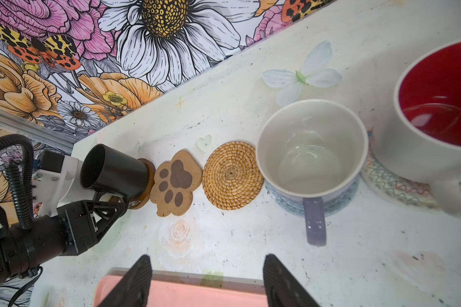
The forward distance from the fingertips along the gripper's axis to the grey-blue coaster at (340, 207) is 3.7 inches.
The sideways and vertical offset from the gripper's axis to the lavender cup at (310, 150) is 5.4 inches to the right and 0.0 inches up.
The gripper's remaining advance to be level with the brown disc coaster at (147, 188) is 9.7 inches.
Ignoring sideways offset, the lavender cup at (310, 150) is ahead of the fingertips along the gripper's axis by 5.7 inches.
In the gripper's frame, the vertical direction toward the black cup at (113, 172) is down.
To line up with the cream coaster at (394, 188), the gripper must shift right.
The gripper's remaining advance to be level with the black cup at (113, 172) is 8.2 inches.
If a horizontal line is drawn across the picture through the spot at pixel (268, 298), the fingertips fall above it.
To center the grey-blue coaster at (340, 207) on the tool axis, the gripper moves 6.1 inches to the right and 1.7 inches down.
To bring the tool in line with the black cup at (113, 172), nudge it left.
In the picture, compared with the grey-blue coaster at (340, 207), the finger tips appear lower.
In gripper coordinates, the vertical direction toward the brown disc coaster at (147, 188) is down.
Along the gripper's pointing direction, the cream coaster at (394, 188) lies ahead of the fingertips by 3.4 inches.
